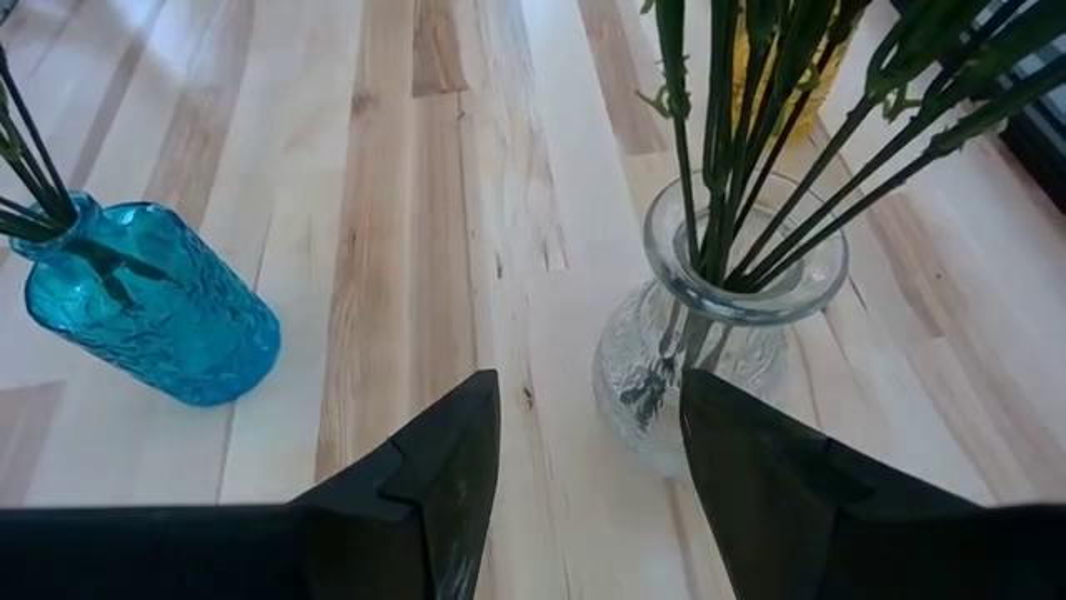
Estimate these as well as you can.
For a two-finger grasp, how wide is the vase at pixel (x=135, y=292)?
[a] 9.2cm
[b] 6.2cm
b
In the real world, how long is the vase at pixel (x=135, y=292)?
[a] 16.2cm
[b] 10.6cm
b
